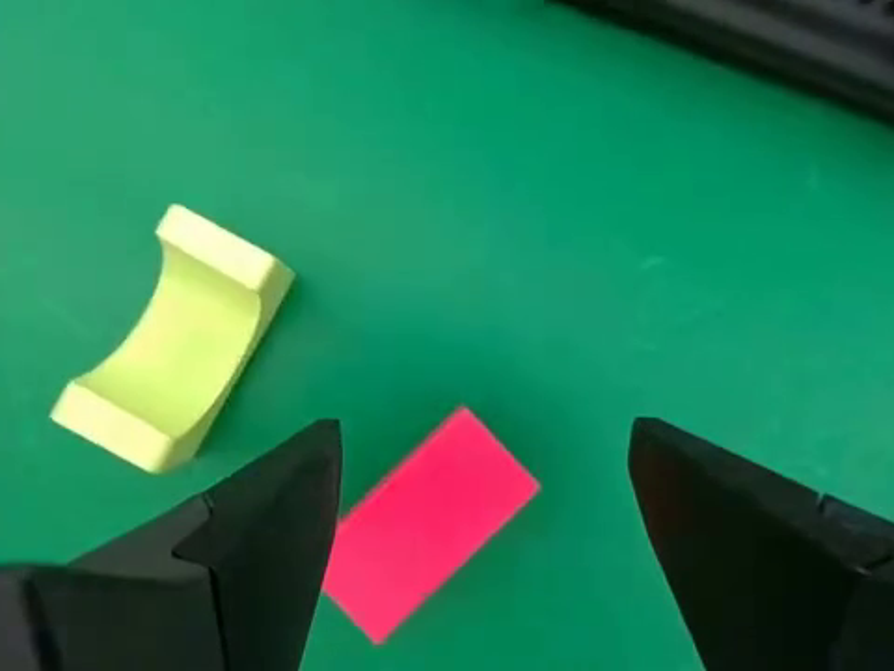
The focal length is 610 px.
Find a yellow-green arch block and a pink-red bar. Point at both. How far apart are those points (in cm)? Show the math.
Yellow-green arch block: at (177, 340), depth: about 15.7 cm
Pink-red bar: at (429, 522), depth: about 15.3 cm
Offset in the image plane: about 8.0 cm
Depth offset = 15.7 - 15.3 = 0.4 cm
Straight-line distance = sqrt(offset in the image plane^2 + depth offset^2) = sqrt(8.0^2 + 0.4^2) = 8.0 cm
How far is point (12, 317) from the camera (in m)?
0.17
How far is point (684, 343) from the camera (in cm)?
17.7
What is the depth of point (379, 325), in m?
0.17
